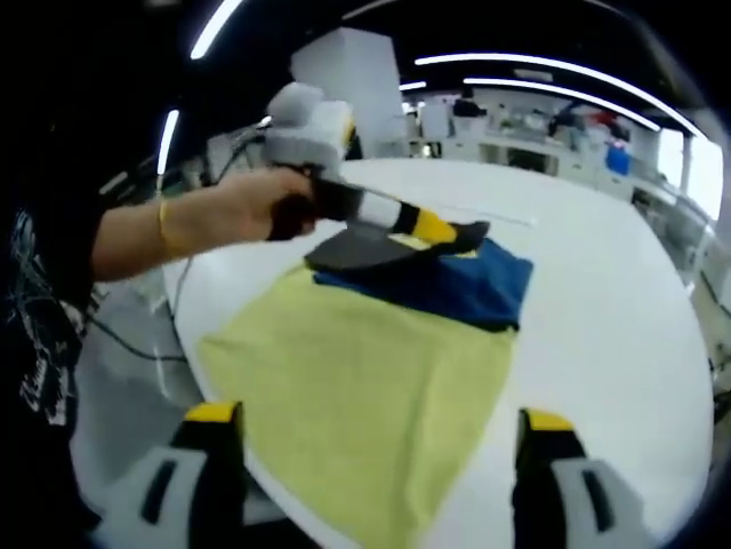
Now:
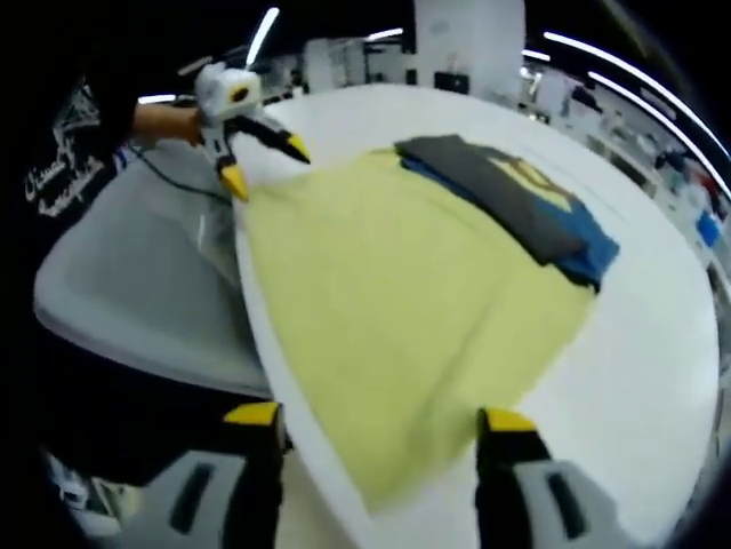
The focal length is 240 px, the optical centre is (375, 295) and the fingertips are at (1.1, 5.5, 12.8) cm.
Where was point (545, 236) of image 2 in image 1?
[456, 301]
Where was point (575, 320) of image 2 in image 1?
[501, 368]
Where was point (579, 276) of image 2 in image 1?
[496, 323]
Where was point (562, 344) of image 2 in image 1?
[495, 395]
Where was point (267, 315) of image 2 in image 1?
[249, 448]
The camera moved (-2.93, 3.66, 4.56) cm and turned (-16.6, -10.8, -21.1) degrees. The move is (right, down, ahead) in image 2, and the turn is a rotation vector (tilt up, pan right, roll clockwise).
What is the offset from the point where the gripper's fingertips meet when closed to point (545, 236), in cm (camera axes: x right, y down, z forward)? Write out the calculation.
Same point in image 1: (456, 301)
Lens distortion: too large to triangulate
Depth ≈ 19.9 cm
Right of the camera ≈ 17.7 cm
Down from the camera ≈ -6.1 cm
From the fingertips = (right, down, depth) − fingertips = (17.7, -6.1, 19.9) − (1.1, 5.5, 12.8) = (16.6, -11.6, 7.1) cm
Is that point where the fingertips would close? no
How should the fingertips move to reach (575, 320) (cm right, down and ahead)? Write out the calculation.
Same point in image 1: (501, 368)
Lens distortion: too large to triangulate
Depth ≈ 14.8 cm
Right of the camera ≈ 16.6 cm
Down from the camera ≈ 2.1 cm
From the fingertips = (right, down, depth) − fingertips = (16.6, 2.1, 14.8) − (1.1, 5.5, 12.8) = (15.5, -3.4, 2.0) cm
Is that point where the fingertips would close? no
